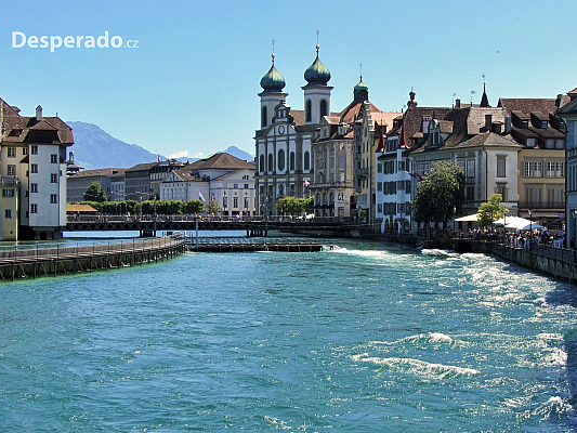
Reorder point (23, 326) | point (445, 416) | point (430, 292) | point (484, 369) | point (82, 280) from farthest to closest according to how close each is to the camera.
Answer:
point (82, 280)
point (430, 292)
point (23, 326)
point (484, 369)
point (445, 416)

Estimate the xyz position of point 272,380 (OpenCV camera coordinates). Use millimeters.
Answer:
(-455, 4596, 27216)

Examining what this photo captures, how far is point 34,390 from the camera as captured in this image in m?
26.2

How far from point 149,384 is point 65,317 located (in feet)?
46.2

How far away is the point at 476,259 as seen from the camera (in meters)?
71.9

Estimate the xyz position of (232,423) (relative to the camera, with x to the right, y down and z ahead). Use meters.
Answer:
(-1.34, 4.93, 23.08)

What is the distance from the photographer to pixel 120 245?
73.0 m

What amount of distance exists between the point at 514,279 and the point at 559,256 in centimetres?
384

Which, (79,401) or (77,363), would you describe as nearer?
(79,401)

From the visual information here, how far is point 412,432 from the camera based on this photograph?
22.3 metres

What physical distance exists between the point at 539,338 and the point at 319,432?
534 inches

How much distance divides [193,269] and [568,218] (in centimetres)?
2595

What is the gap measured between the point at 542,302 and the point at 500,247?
97.4ft

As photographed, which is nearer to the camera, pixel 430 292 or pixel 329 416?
pixel 329 416

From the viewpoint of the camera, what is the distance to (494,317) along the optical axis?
3837cm

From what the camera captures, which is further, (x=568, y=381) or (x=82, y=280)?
(x=82, y=280)

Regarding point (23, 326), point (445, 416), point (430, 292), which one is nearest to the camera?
point (445, 416)

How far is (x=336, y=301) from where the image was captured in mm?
45205

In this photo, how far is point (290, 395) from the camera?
2556 centimetres

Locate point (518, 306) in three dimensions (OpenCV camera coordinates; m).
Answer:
(9.84, 3.87, 41.70)

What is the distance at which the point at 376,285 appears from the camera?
53.1 meters

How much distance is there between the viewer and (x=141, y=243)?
7673 cm

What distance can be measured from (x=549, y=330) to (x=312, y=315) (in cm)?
989
